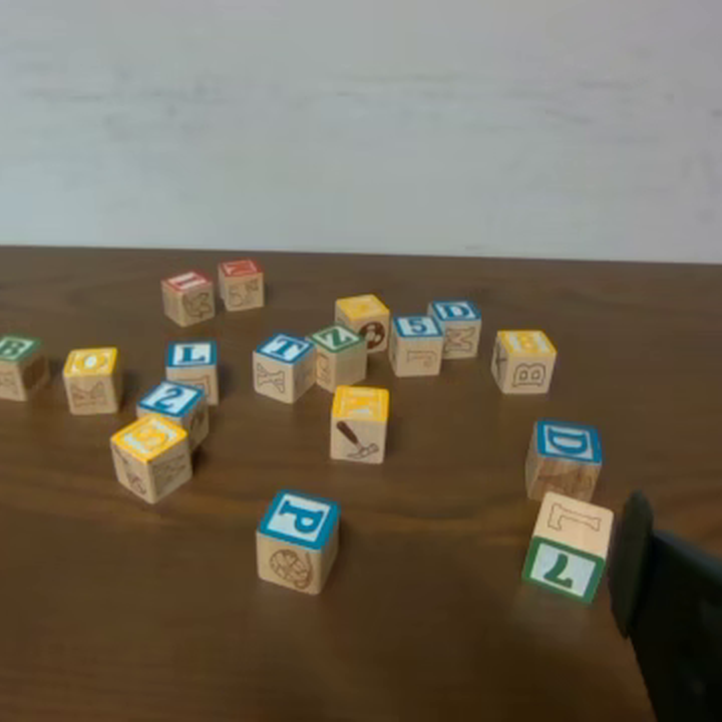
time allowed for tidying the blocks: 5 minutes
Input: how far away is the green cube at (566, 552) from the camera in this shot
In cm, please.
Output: 27.7 cm
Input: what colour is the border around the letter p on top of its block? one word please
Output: blue
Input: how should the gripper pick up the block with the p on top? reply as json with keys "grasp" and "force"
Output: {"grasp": "close on two opposite side faces", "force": "gentle but firm"}
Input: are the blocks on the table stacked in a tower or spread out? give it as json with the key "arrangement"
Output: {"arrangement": "spread out"}
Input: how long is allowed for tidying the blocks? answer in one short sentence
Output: you have 5 minutes to tidy the blocks.
